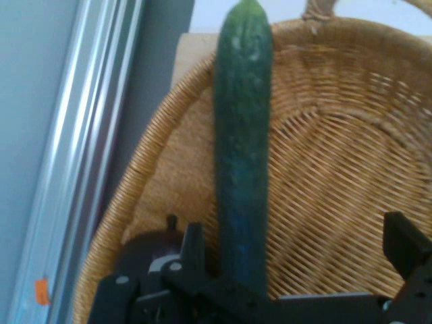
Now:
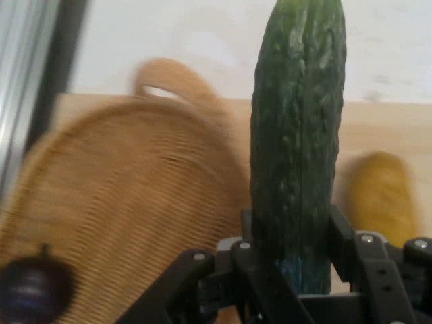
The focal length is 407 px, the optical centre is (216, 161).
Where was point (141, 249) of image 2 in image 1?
[295, 231]
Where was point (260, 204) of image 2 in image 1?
moved
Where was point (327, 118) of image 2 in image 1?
moved
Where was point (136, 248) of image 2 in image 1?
[288, 230]
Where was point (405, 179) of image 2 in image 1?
out of view
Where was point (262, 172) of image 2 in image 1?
moved
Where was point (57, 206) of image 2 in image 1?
[190, 169]
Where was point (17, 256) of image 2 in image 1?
[140, 227]
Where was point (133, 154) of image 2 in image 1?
[289, 108]
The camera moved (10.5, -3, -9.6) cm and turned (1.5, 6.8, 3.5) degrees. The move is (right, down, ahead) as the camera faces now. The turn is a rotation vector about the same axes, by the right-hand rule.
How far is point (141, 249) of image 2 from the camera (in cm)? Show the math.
Same point in image 1: (295, 231)
Lens distortion: small
Corrected for the turn = (295, 231) rotated by (-1.5, -6.8, -3.5) degrees = (250, 237)
Disparity in x = 250 − 141 = 109 px
Pixels from centre = 250 − 216 = 34 px
Depth = (focal length × move right − pixels from centre × move ahead) ÷ disparity = (407 × 10.5 − 34 × (-9.6)) ÷ 109 = (4273.5 − (-326.4)) ÷ 109 = 4599.9 ÷ 109 = 42.2 cm
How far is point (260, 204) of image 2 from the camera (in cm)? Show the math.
Same point in image 1: it moved, so can't triangulate
Depth by eye ≈ 15.7 cm
